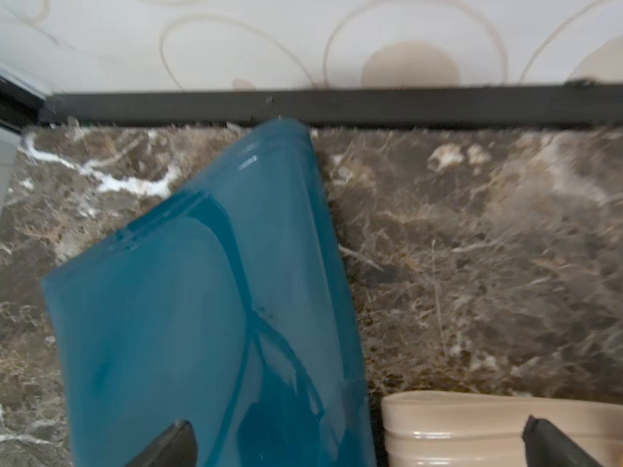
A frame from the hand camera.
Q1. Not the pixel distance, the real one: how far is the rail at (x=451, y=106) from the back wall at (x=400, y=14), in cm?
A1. 5 cm.

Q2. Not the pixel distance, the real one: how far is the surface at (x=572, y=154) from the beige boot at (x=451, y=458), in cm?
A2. 13 cm.

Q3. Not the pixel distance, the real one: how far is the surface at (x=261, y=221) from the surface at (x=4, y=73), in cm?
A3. 27 cm.

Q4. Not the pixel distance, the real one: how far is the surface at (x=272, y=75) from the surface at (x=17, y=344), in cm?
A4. 23 cm.

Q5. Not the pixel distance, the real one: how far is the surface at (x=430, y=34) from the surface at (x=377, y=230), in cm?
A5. 9 cm.

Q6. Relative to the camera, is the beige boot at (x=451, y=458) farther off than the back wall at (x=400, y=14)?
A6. No.

